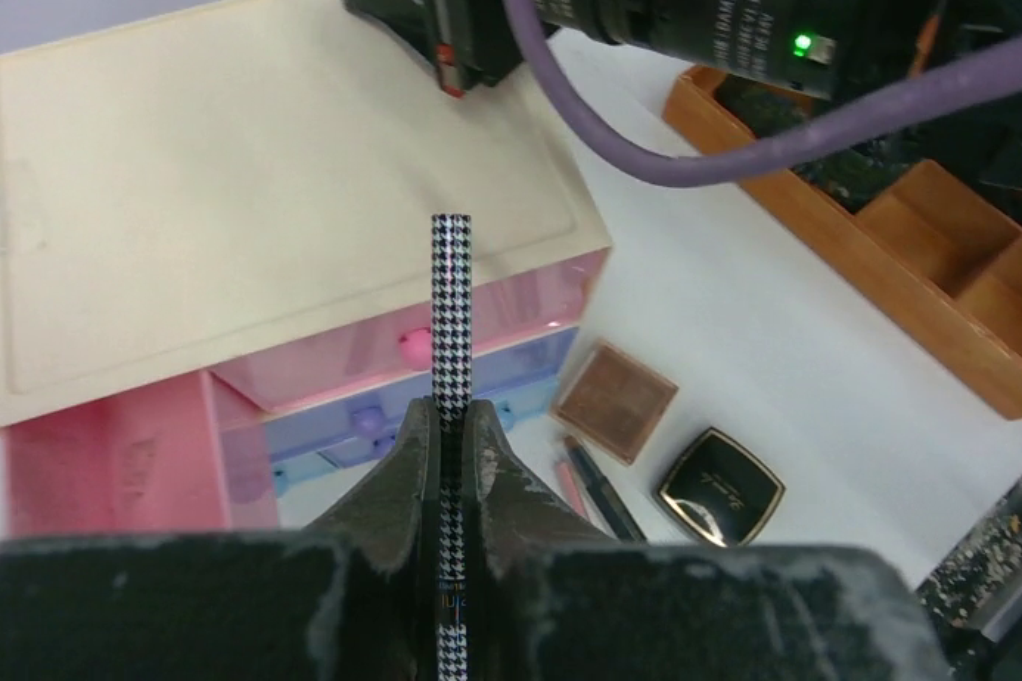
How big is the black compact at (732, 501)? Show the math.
Real size ≈ 6.6 cm
Edges: (679, 458), (763, 525)
Apparent size = √((763 - 679)² + (525 - 458)²) = 107 px
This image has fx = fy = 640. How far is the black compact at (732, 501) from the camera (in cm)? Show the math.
Distance from the camera = focal length × real size / apparent size = 640 × 6.6 / 107 = 39.5 cm
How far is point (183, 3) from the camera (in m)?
0.550
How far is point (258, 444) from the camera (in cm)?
27.8
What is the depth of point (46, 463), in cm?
23.9
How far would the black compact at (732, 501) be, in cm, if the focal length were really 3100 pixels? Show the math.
Distance from the camera = focal length × real size / apparent size = 3100 × 6.6 / 107 = 191.2 cm
